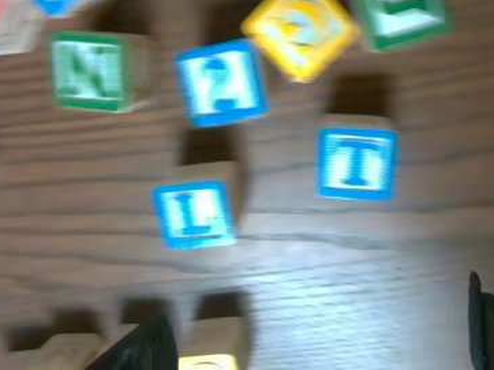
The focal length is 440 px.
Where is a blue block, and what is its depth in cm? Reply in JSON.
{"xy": [219, 68], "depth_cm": 17.2}
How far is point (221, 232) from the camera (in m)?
0.195
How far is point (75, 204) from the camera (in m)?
0.228
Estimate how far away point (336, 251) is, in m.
0.229
